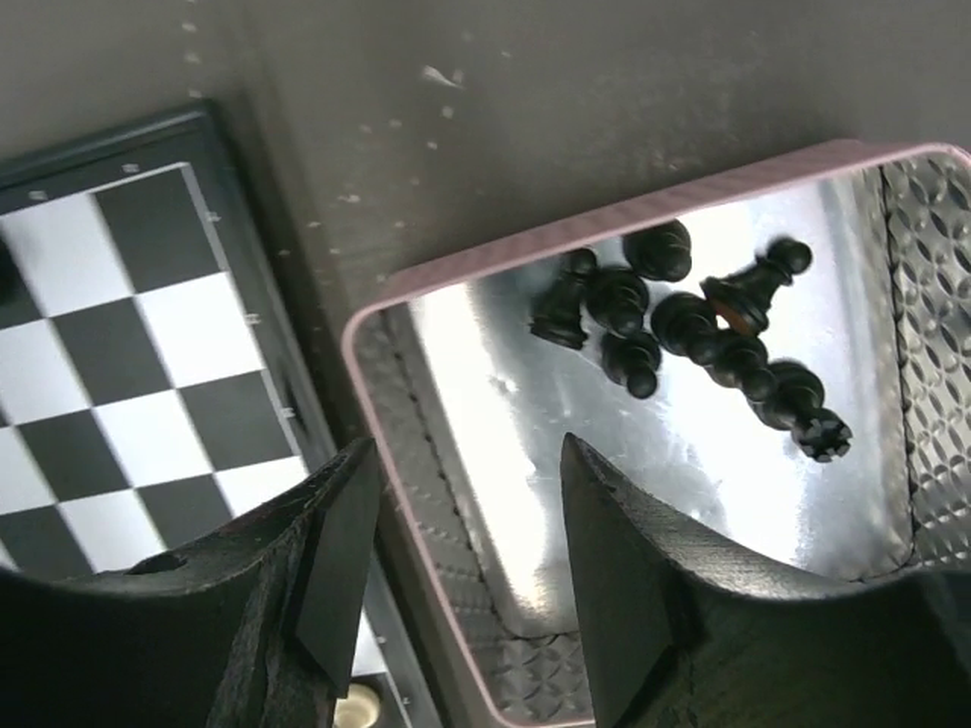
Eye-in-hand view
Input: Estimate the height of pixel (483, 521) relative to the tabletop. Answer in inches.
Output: 0.0 inches
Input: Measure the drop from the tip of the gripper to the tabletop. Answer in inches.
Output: 3.0 inches
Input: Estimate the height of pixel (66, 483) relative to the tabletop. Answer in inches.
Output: 0.7 inches
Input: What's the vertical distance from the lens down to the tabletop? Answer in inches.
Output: 8.2 inches
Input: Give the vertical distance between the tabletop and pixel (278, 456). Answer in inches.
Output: 0.7 inches
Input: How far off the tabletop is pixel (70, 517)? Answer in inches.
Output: 0.7 inches
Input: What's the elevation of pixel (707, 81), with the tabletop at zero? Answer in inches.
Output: 0.0 inches
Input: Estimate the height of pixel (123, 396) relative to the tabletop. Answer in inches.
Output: 0.7 inches
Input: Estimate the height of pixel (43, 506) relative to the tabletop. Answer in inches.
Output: 0.7 inches
